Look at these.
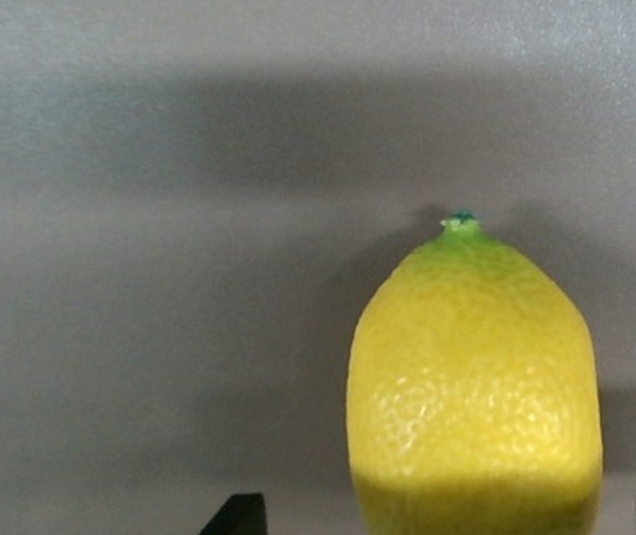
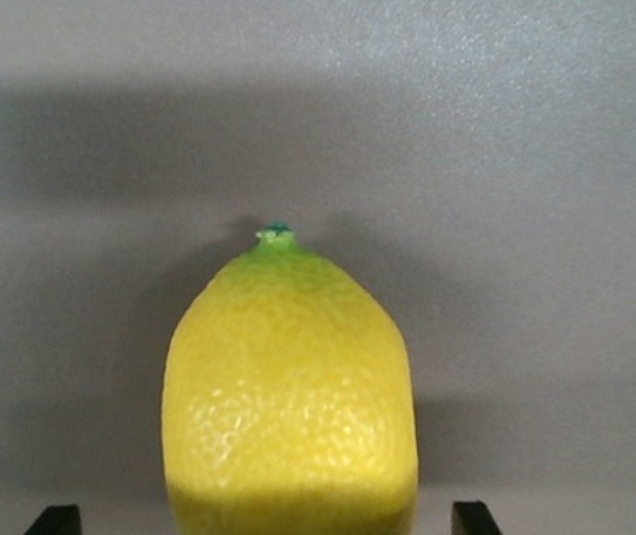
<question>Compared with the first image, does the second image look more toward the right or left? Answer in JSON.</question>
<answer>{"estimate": "right"}</answer>
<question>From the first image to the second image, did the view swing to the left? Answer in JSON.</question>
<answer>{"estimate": "no"}</answer>
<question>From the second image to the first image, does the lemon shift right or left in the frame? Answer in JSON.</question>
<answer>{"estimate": "right"}</answer>
